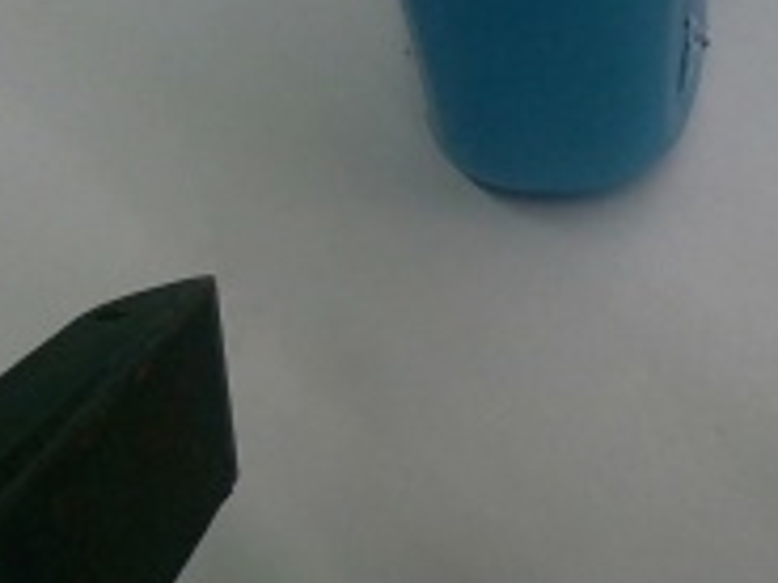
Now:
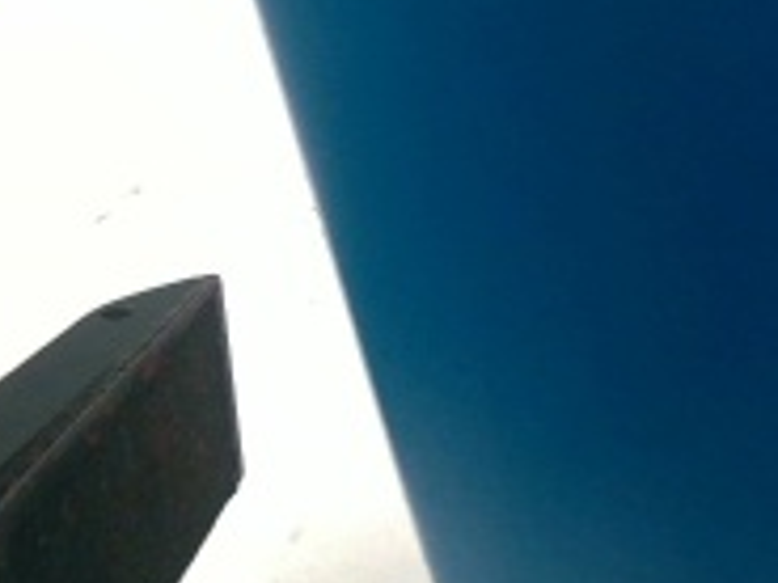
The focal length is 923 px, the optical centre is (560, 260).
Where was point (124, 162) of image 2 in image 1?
out of view
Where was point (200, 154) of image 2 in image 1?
out of view
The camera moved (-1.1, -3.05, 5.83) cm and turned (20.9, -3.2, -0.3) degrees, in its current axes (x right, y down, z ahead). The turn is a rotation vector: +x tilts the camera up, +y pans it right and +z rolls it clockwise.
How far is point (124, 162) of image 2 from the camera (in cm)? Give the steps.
Match in image 1: out of view, so can't triangulate
Depth by eye ≈ 22.4 cm
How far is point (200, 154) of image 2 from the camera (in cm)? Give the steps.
Match in image 1: out of view, so can't triangulate
Depth by eye ≈ 22.4 cm
